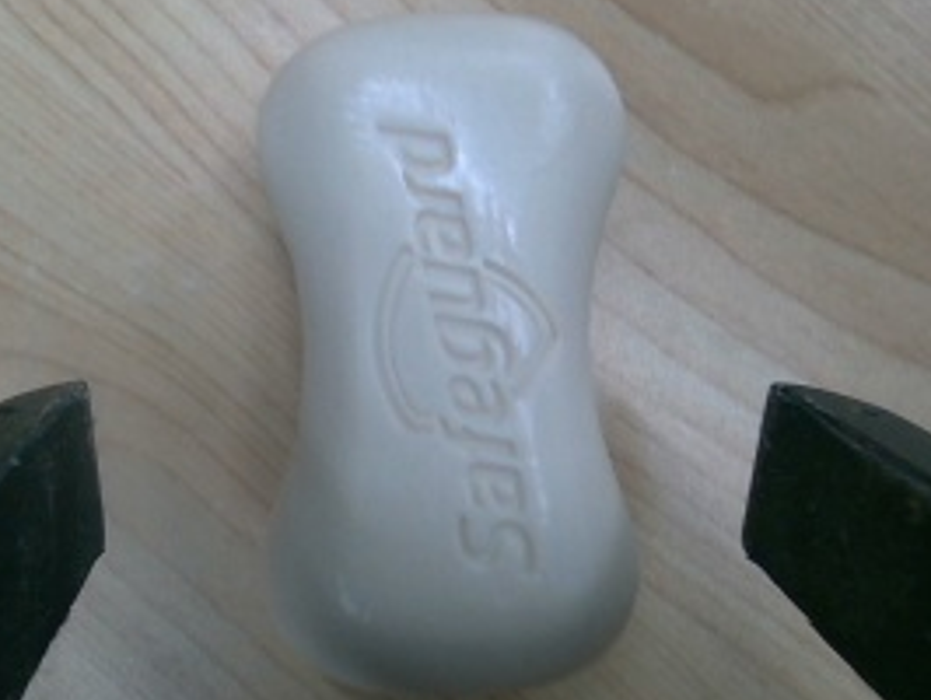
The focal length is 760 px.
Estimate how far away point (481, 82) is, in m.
0.10
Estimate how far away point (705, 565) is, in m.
0.12
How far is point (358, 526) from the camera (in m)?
0.09
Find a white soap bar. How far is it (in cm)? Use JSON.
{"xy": [446, 355], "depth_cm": 9.3}
